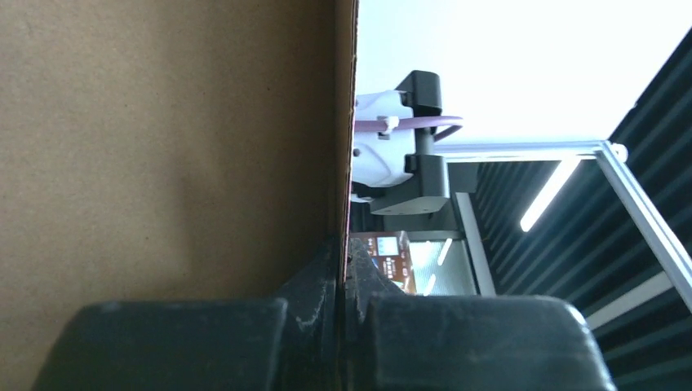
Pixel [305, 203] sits 13.8 cm from the camera.
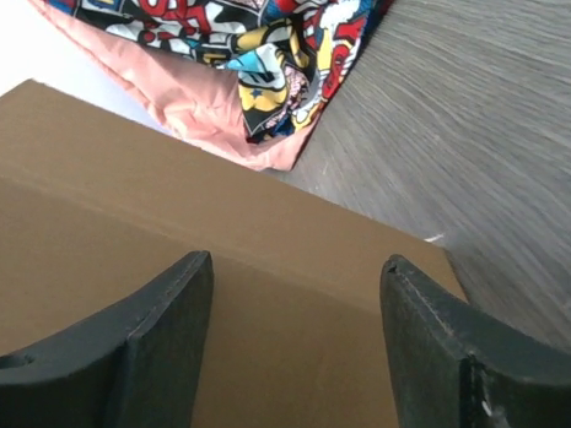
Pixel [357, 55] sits 43.5 cm from the camera.
